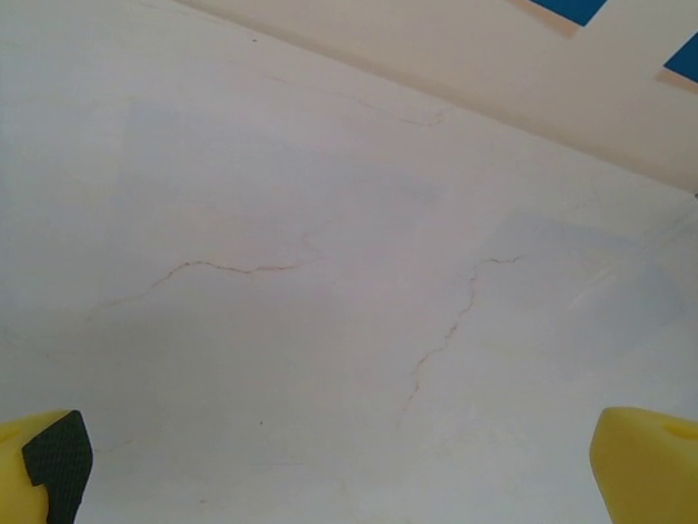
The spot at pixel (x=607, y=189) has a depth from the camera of 62.1 cm.
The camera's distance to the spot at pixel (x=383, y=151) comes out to 45.2 cm.
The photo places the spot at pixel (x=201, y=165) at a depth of 34.4 cm.
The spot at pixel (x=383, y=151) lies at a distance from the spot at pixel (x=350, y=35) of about 14.1 cm.
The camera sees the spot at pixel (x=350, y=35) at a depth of 50.1 cm.
